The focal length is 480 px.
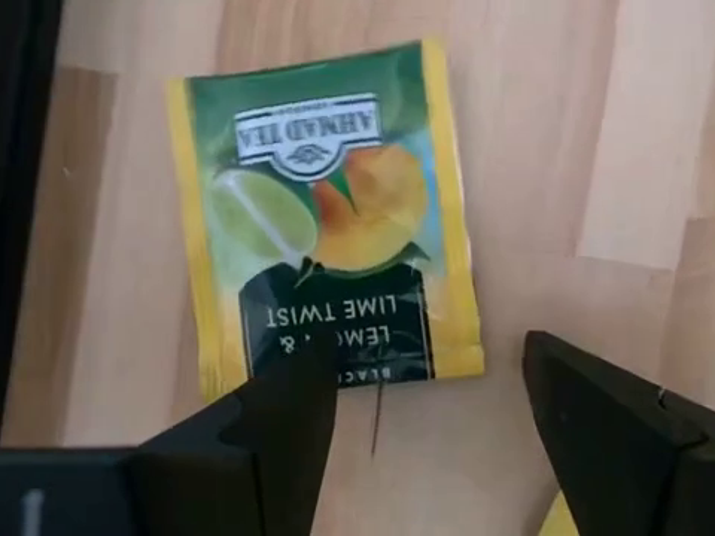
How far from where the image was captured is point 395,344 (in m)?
0.107

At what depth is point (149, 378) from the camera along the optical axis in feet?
0.390

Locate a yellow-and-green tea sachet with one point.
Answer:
(335, 224)

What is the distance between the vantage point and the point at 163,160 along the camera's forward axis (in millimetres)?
118

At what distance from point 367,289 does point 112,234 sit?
0.209 feet

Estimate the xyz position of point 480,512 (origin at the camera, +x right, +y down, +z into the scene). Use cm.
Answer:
(2.8, 5.6, 10.8)

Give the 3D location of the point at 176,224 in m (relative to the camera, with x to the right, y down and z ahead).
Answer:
(-0.043, -0.010, 0.117)

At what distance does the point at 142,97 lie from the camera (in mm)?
119

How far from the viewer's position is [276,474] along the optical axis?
0.217ft

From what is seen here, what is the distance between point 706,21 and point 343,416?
0.391ft

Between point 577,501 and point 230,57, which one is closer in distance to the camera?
point 577,501

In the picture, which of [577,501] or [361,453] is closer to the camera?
[577,501]

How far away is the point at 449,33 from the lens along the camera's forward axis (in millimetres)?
108

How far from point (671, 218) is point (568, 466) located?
0.059 m

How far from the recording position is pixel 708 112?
99 mm

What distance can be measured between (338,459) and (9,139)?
10.6 centimetres

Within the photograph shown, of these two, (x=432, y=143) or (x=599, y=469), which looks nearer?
(x=599, y=469)

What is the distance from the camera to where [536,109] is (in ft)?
0.344
